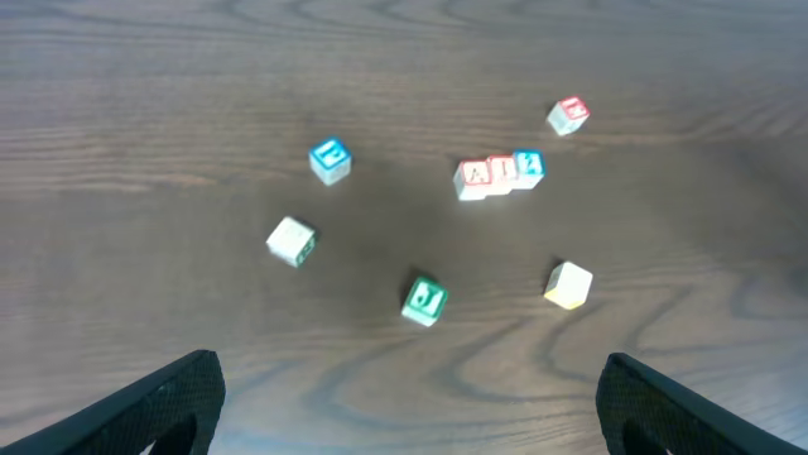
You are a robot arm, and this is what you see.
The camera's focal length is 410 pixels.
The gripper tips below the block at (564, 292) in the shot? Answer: yes
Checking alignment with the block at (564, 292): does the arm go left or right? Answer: right
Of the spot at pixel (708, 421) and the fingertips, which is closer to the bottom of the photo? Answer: the spot at pixel (708, 421)
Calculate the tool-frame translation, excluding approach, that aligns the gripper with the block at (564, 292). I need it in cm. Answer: 14.9 cm to the right, then 15.2 cm down
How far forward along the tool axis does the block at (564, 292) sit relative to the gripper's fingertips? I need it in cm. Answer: about 24.9 cm
